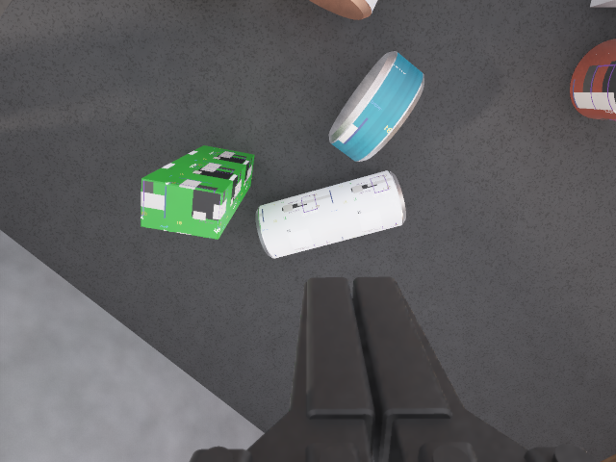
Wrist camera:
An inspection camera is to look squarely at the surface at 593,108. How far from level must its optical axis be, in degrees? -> about 0°
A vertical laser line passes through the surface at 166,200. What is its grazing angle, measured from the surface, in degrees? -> about 90°
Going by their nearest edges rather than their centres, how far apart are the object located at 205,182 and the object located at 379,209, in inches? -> about 0.7 inches
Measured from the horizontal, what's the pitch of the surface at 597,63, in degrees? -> about 90°
